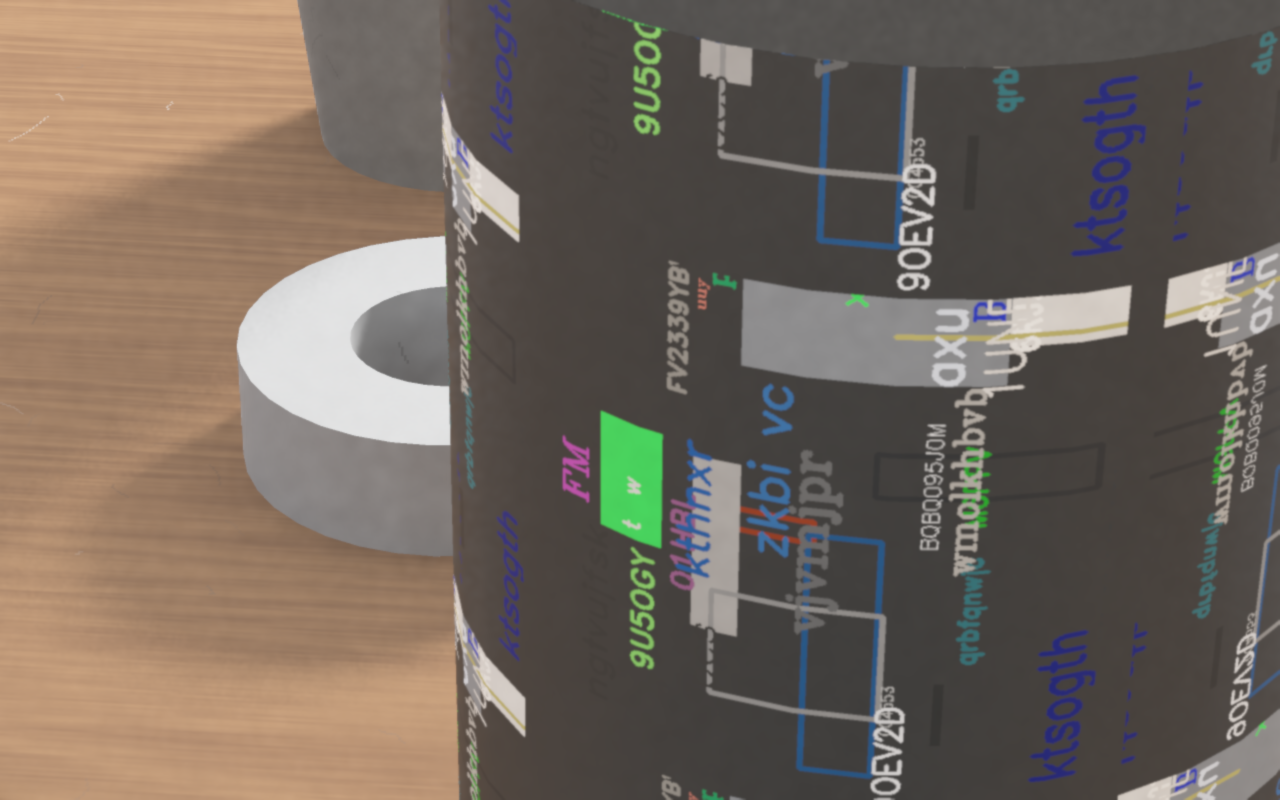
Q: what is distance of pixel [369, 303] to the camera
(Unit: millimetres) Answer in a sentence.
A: Measured from the camera, pixel [369, 303] is 512 millimetres away.
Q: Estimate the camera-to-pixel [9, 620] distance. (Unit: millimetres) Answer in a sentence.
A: In camera coordinates, pixel [9, 620] has a depth of 469 millimetres.
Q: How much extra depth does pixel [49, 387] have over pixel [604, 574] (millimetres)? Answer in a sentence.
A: Pixel [49, 387] is more remote from the camera than pixel [604, 574] by 231 millimetres.
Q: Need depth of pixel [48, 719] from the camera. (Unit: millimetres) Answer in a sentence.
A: The range from the camera to pixel [48, 719] is 448 millimetres.
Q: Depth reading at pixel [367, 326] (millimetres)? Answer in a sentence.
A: From the lens, pixel [367, 326] is about 511 millimetres away.
